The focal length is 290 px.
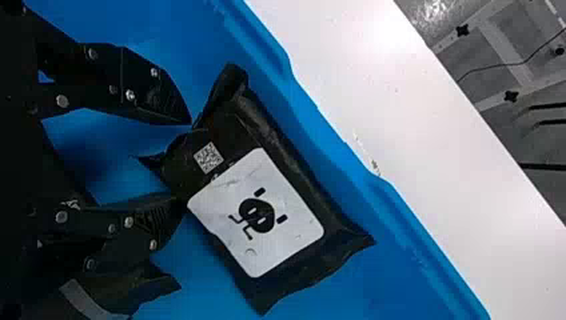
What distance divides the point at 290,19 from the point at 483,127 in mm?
225

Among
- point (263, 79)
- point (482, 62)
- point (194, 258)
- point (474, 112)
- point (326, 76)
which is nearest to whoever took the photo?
point (263, 79)

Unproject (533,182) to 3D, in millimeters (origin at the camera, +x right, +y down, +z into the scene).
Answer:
(1198, 111, 1371)

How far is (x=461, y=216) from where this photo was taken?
26.9 cm

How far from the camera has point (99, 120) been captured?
19.0cm

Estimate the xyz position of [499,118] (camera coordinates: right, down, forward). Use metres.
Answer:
(1.045, -0.198, 1.381)

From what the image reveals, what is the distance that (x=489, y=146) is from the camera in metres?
0.294

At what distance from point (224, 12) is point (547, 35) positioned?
2.117 m

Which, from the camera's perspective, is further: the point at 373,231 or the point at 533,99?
the point at 533,99

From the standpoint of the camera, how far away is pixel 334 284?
0.714 ft

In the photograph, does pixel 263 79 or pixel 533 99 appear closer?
pixel 263 79

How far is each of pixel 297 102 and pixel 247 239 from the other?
3.38 inches

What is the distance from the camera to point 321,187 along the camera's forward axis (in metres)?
0.173

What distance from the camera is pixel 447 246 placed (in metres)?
0.258

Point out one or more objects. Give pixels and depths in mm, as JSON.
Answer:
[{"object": "packet", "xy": [130, 294], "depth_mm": 160}]

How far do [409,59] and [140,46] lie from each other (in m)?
0.240

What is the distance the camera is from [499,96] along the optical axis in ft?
3.253

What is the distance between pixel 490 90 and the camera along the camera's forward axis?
4.547 feet
